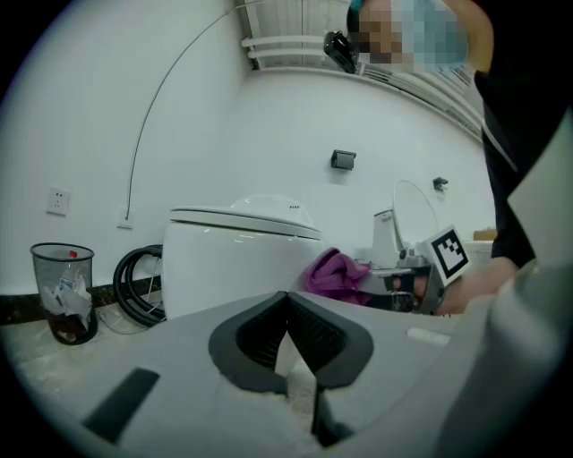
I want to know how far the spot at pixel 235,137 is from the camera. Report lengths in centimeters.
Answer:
106.6
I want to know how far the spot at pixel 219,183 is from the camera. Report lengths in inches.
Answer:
40.2
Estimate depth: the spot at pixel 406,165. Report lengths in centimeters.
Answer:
95.9
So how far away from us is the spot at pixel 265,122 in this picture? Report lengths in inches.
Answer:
42.0
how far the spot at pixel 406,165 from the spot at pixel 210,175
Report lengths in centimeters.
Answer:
177.8
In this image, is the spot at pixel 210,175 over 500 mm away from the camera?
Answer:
yes
